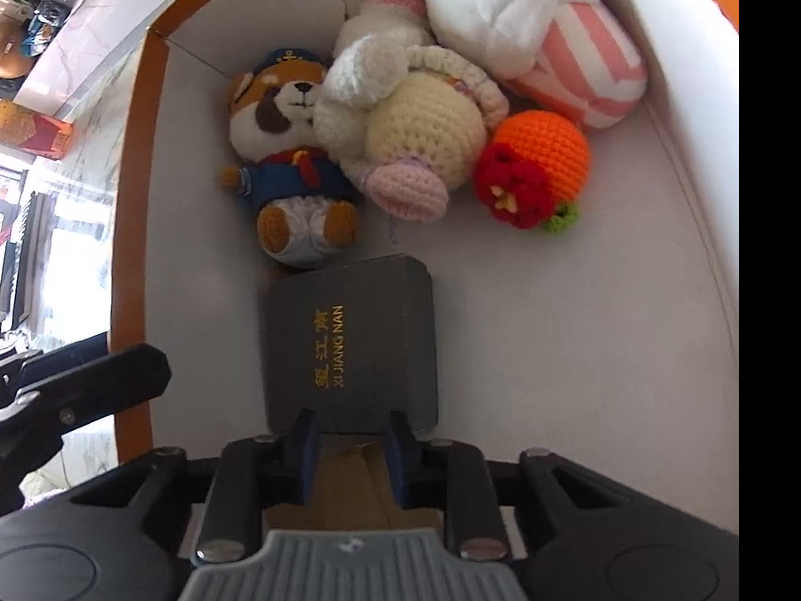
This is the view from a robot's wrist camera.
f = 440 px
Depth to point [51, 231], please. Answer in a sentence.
The estimated depth of point [51, 231] from the camera is 50.7 cm.
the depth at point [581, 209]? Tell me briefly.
The range from the camera to point [581, 209] is 17.7 cm.
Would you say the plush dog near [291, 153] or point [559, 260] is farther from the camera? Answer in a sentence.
Of the plush dog near [291, 153] and point [559, 260], the camera is farther from the plush dog near [291, 153].
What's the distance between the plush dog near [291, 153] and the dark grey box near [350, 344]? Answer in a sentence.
Measured in 3D, the distance from the plush dog near [291, 153] to the dark grey box near [350, 344] is 9.8 cm.
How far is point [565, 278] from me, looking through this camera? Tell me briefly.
Point [565, 278] has a depth from the camera of 17.7 cm.
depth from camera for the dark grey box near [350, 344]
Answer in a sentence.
The dark grey box near [350, 344] is at a depth of 18.4 cm.
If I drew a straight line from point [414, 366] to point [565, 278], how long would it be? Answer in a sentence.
The direct distance between point [414, 366] and point [565, 278] works out to 7.5 cm.
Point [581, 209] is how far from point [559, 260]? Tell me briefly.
The Euclidean distance from point [559, 260] to point [581, 209] measures 2.5 cm.
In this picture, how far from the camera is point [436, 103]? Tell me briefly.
Point [436, 103] is at a depth of 15.5 cm.
